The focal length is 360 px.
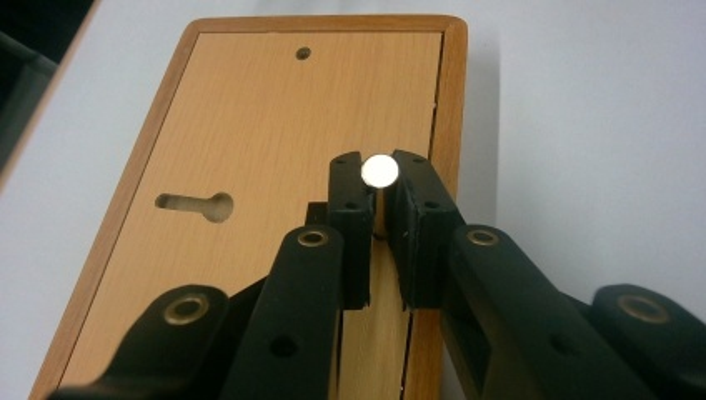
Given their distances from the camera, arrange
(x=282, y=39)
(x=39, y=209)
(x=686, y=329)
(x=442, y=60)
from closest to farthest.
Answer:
(x=686, y=329), (x=442, y=60), (x=282, y=39), (x=39, y=209)

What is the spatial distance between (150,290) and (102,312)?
1.8cm

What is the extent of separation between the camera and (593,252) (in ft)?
0.34

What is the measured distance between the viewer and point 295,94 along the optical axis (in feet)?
0.45

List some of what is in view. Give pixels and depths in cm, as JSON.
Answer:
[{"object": "small metal pin", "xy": [378, 170], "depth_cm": 9.9}, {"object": "wooden board", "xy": [248, 140], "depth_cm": 13.2}]

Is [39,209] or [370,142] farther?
[39,209]

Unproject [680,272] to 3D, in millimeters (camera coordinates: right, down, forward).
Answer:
(86, 19, 95)

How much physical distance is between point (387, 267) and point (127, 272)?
8.6 centimetres

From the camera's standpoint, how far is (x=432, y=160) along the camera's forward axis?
0.11 m

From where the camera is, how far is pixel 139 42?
1.042 ft

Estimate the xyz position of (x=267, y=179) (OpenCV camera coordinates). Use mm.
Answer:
(-29, -7, 123)

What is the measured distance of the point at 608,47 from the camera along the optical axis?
4.94 inches

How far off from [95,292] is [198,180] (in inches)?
1.96

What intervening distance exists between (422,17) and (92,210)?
0.797 feet

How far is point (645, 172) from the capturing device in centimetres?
10.7

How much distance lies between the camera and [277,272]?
6.6 centimetres

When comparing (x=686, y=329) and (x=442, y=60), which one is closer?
(x=686, y=329)

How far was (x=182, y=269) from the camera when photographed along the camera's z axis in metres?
0.12
